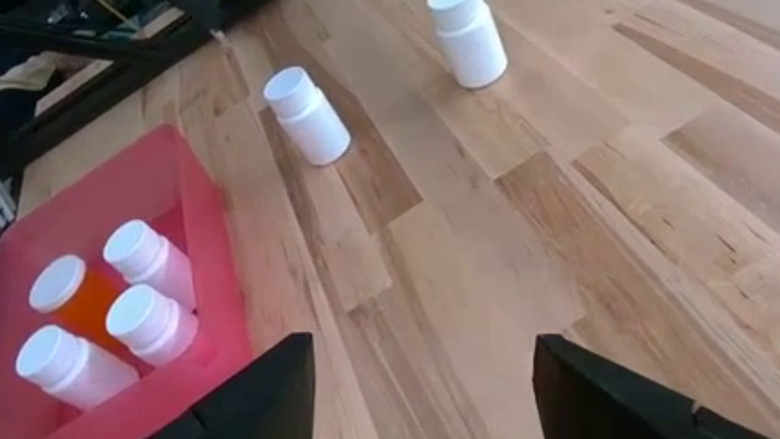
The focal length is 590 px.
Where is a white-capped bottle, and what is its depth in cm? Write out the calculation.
Location: (307, 118)
Endpoints: (277, 72), (334, 158)
Size in pixels = √((334 − 277)² + (158 − 72)²) = 103 px
Real size ≈ 7.7 cm
Depth = focal length × real size / size in pixels = 590 × 7.7 / 103 = 44.1 cm
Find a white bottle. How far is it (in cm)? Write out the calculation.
Location: (82, 374)
Endpoints: (60, 398), (91, 343)
Size in pixels = √((91 − 60)² + (398 − 343)²) = 63 px
Real size ≈ 3.8 cm
Depth = focal length × real size / size in pixels = 590 × 3.8 / 63 = 35.6 cm
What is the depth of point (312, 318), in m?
0.38
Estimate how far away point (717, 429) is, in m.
0.07
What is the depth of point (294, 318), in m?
0.39
